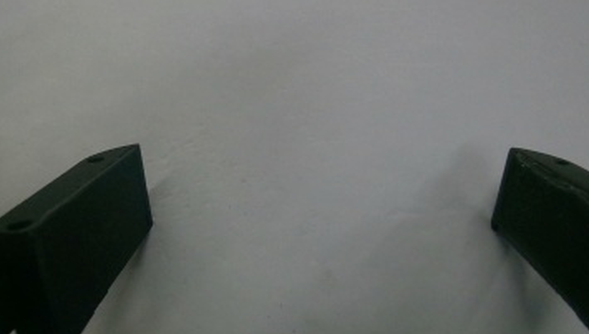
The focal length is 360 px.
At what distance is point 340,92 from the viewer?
115 mm

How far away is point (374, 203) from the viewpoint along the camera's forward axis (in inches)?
3.90

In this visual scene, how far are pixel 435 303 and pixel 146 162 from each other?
3.39 inches

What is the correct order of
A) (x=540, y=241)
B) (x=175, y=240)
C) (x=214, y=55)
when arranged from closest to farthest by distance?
(x=540, y=241) → (x=175, y=240) → (x=214, y=55)

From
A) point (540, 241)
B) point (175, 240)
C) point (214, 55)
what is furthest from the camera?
point (214, 55)

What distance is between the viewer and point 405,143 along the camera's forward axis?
107 mm

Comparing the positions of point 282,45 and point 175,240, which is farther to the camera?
point 282,45

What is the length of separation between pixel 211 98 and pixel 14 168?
59 millimetres

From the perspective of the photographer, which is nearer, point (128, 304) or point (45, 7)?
point (128, 304)

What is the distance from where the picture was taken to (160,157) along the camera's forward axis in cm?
10.4

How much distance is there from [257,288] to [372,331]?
0.029m

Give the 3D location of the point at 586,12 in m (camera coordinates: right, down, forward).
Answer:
(0.110, -0.058, 0.133)

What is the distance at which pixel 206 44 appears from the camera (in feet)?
0.399

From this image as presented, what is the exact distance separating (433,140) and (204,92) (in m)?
0.072

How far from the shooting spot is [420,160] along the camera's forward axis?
10.5 centimetres

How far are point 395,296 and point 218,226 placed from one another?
4.9 centimetres

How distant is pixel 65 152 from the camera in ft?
0.342

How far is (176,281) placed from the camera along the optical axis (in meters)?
0.090

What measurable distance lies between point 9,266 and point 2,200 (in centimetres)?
5.7

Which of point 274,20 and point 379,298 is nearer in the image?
point 379,298

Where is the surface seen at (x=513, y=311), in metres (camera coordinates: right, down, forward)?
(0.054, 0.036, 0.088)

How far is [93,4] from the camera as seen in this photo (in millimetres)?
129

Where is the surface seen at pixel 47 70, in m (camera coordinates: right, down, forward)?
(-0.079, -0.031, 0.116)
